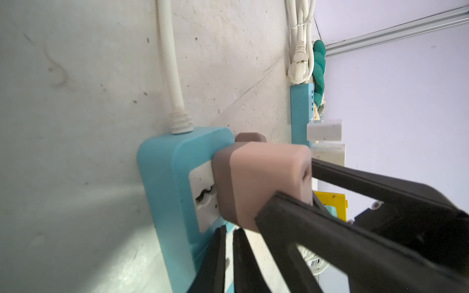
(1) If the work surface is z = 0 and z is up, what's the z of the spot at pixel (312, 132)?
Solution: 4.1 cm
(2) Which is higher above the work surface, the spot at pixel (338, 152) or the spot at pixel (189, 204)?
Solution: The spot at pixel (338, 152)
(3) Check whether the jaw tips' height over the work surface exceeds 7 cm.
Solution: Nope
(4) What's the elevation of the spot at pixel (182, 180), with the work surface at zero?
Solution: 3.1 cm
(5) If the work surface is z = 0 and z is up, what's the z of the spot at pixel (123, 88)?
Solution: 0.0 cm
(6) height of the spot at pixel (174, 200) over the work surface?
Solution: 2.7 cm
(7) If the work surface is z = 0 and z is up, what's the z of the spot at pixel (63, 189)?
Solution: 0.0 cm
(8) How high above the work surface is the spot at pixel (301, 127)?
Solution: 1.8 cm
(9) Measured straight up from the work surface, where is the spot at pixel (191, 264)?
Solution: 3.0 cm
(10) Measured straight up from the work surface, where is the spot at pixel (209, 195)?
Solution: 3.1 cm
